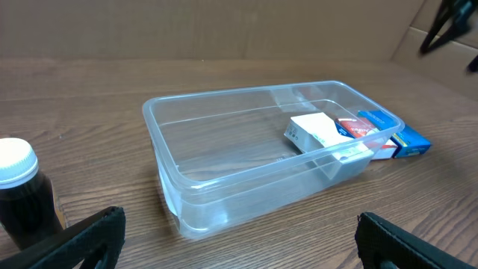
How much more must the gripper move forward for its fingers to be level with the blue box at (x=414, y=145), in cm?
The blue box at (x=414, y=145): 30.1 cm.

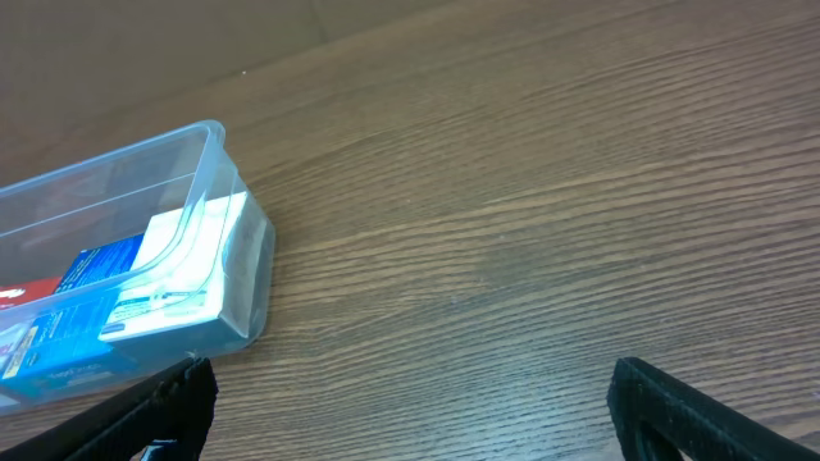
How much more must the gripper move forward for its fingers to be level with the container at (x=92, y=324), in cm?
The container at (x=92, y=324): 14.7 cm.

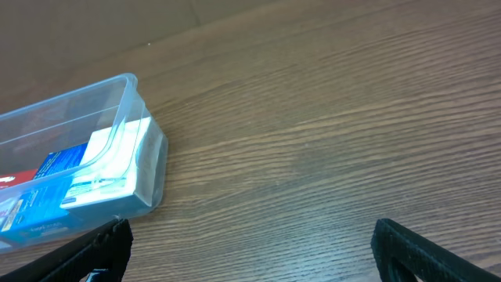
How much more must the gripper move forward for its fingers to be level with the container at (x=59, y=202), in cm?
The container at (x=59, y=202): 14.2 cm.

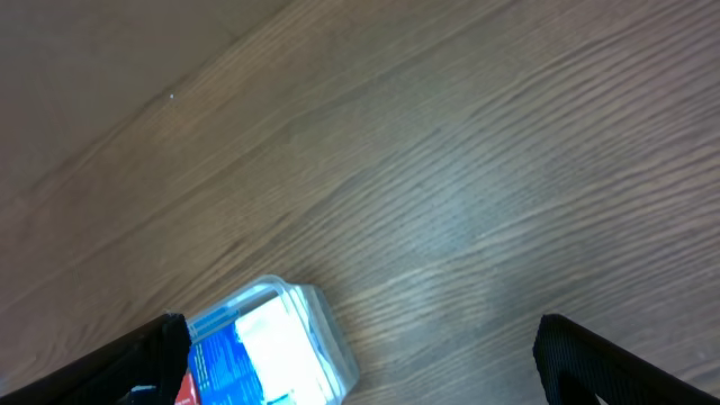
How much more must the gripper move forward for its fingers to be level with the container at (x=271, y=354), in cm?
The container at (x=271, y=354): 18.9 cm.

